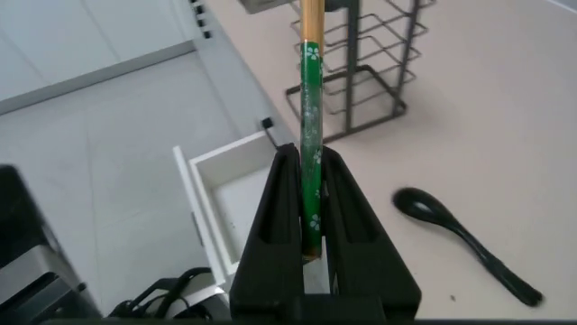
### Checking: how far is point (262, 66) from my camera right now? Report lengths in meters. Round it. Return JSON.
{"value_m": 0.53}

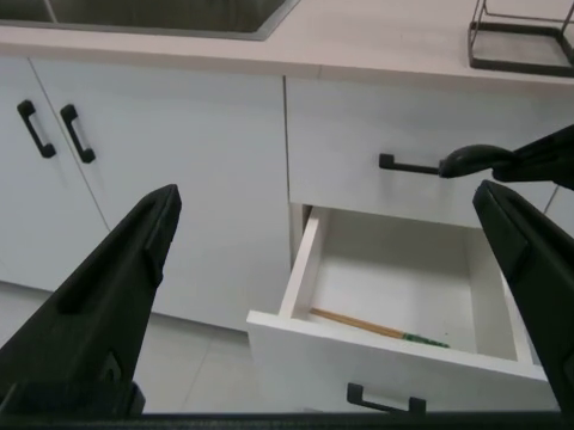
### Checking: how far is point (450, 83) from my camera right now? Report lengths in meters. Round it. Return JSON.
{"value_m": 0.45}

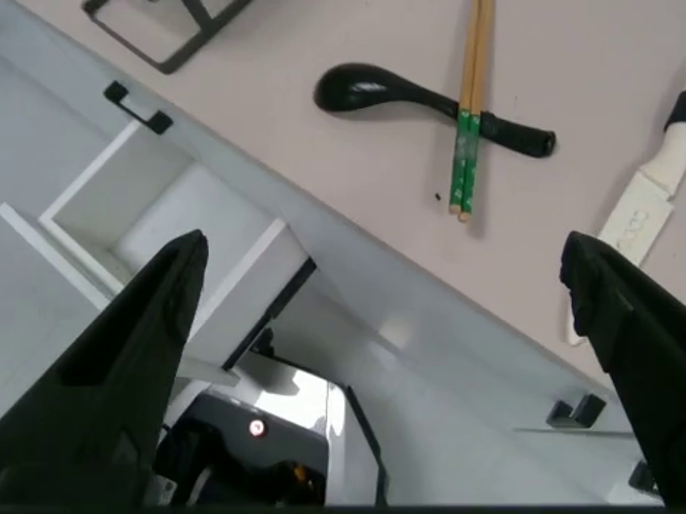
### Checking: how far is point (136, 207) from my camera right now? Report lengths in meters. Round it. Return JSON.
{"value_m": 0.81}

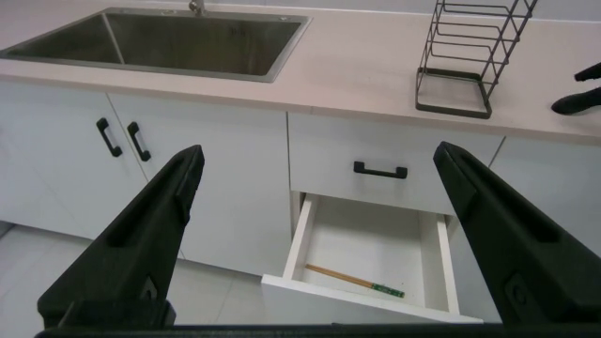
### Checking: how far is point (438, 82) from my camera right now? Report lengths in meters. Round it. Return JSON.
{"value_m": 0.59}

